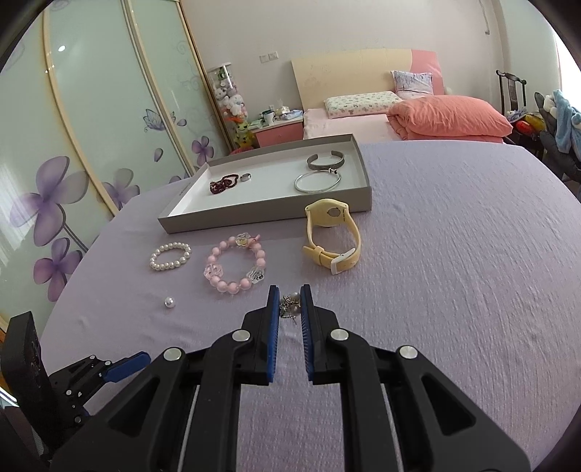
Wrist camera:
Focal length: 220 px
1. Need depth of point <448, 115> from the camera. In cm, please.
About 78.9 centimeters from the camera.
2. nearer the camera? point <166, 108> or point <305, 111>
The closer one is point <166, 108>.
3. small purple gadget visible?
No.
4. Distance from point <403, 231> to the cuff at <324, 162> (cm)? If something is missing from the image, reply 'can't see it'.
Looks like 21.0 centimeters.
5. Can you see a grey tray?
Yes.
